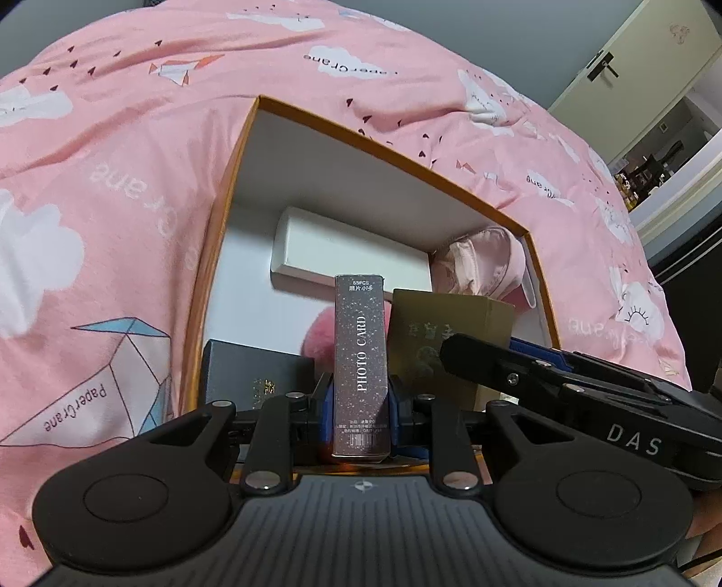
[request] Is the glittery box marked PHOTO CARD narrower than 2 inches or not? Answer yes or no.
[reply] Yes
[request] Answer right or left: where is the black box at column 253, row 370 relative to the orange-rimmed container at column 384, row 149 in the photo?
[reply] left
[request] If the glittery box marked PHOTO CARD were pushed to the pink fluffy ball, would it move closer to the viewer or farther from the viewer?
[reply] farther
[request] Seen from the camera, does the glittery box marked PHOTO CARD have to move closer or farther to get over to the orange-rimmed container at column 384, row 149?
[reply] farther
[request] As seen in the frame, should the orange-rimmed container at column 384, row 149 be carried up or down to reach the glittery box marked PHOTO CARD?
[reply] down
